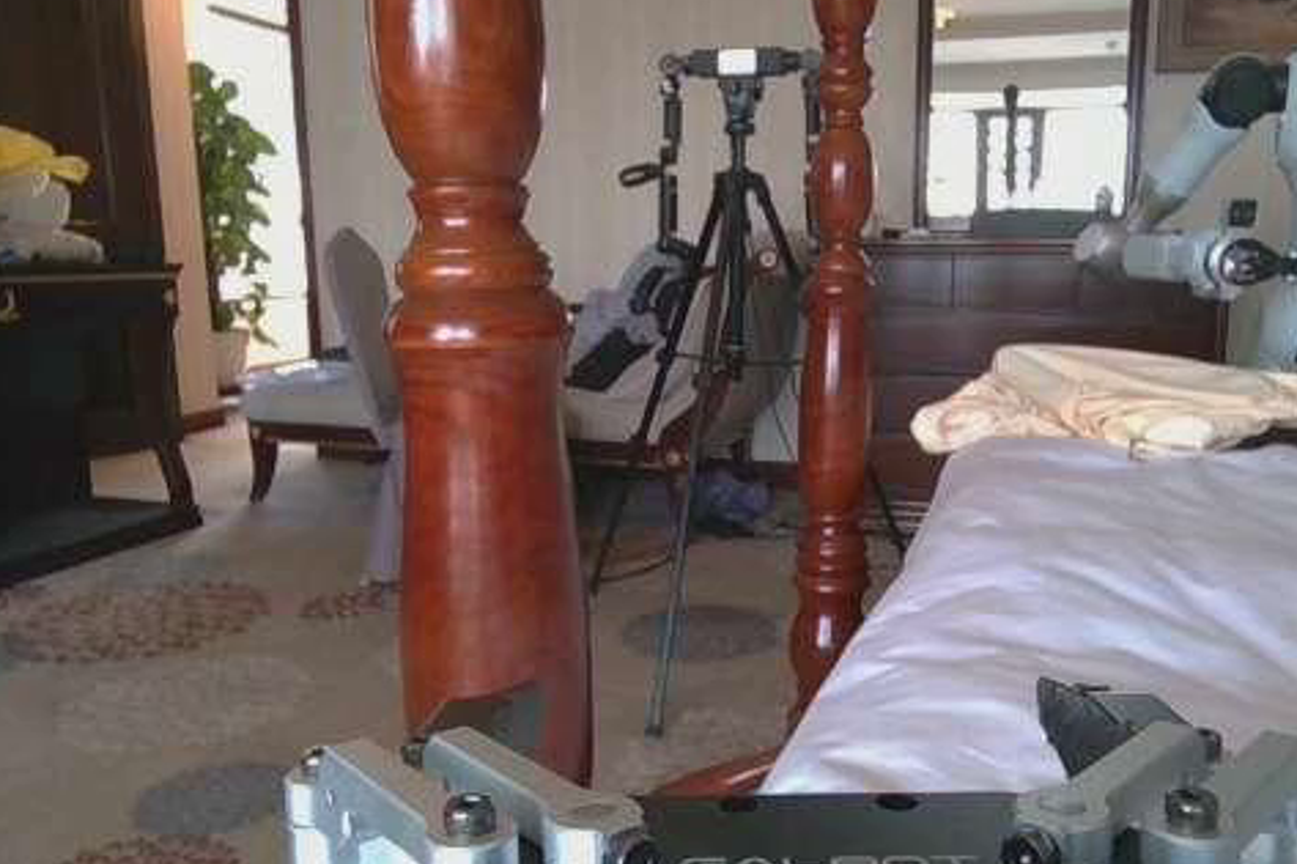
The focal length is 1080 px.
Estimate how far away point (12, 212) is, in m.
2.807
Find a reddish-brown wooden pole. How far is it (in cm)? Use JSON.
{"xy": [453, 6], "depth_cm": 46.4}
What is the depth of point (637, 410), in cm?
322.2
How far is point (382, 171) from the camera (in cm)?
414.0
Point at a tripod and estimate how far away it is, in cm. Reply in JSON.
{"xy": [722, 248], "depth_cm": 221.5}
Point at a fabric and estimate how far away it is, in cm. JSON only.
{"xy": [1150, 404], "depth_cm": 134.0}
